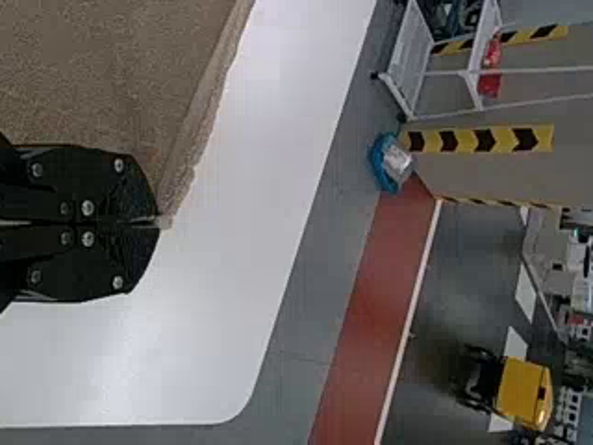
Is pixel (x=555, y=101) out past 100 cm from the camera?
Yes.

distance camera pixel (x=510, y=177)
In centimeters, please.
229.8 cm.

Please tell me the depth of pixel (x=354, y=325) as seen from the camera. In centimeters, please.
226.6 cm.

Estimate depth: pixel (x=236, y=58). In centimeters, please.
38.6 cm.

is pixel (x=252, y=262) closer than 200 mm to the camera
No.

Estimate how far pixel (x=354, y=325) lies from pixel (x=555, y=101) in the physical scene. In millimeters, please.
1483 mm.

